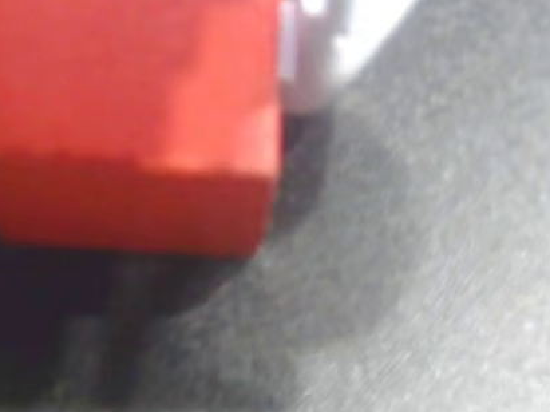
Prompt: Compute the depth of the spot at pixel (416,56) in camera coordinates.
Response: It's about 13.9 cm away.

Prompt: Depth estimate for the spot at pixel (419,145), please.
Response: It's roughly 13.5 cm from the lens.

Prompt: I want to know how far the spot at pixel (432,7) is from the camera.
Response: Close to 14.2 cm.

Prompt: Check whether the distance from the camera to the spot at pixel (474,48) is below 32 cm.
Response: Yes

Prompt: Where along the depth axis is the spot at pixel (382,319), counting from the camera?
Response: It's roughly 12.6 cm from the lens.

